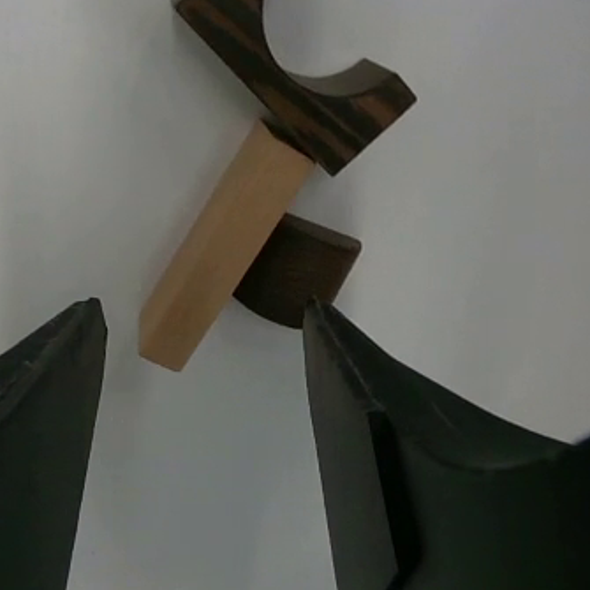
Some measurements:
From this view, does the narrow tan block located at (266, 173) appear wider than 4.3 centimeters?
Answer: nope
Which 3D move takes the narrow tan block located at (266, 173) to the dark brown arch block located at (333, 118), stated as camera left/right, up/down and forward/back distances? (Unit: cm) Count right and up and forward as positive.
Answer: [1.6, 1.3, -0.9]
